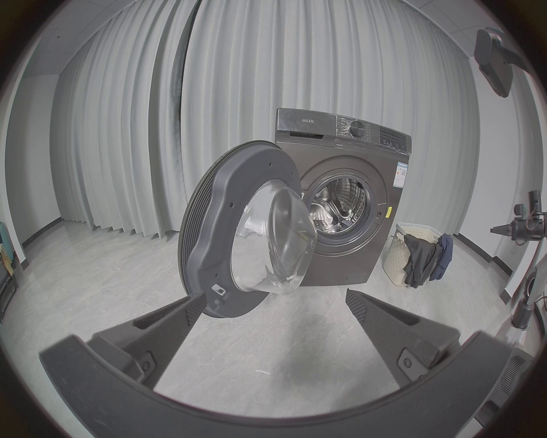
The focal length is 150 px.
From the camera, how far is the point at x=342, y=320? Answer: 23.0 in.
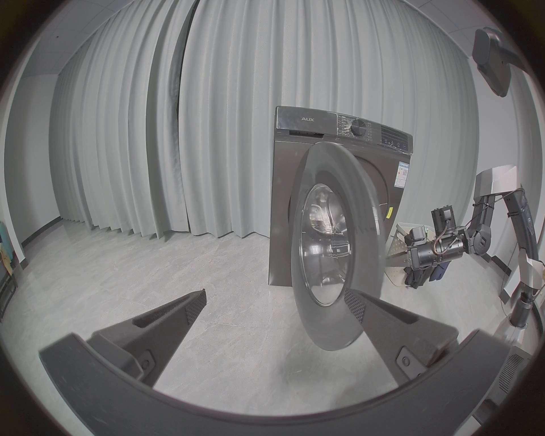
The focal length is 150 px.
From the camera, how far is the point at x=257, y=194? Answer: 43.7 in.
